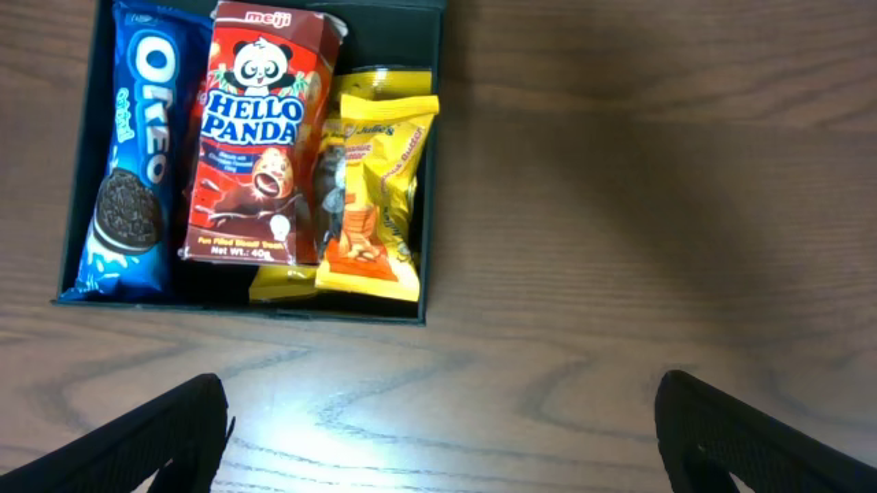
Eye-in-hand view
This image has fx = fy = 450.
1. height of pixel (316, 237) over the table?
about 2.5 inches
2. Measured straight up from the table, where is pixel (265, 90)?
about 3.7 inches
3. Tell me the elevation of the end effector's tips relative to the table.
about 8.8 inches
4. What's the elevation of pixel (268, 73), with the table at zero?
about 3.7 inches
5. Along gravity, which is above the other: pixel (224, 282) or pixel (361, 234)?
pixel (361, 234)
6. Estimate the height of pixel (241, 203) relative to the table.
about 3.6 inches
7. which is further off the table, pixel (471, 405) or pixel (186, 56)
pixel (186, 56)
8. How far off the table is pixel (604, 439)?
about 0.0 inches
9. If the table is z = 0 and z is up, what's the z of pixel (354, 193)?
about 3.6 inches
